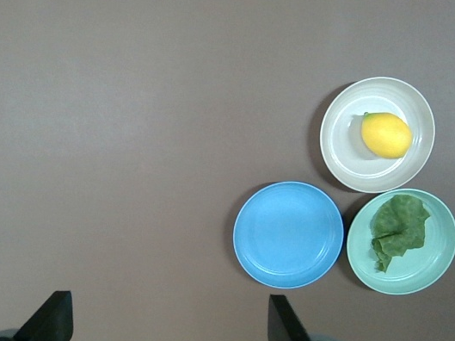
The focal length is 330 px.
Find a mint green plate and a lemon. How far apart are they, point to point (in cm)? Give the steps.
Mint green plate: pixel (411, 271), depth: about 62.0 cm
Lemon: pixel (387, 135), depth: about 53.3 cm
Gap across the image: about 26.1 cm
Depth gap = 62.0 - 53.3 = 8.7 cm
Total distance = sqrt(gap across the image^2 + depth gap^2) = sqrt(26.1^2 + 8.7^2) = 27.5 cm
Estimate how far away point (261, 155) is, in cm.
60.1
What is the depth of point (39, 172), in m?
0.61
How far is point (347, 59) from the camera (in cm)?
57.7
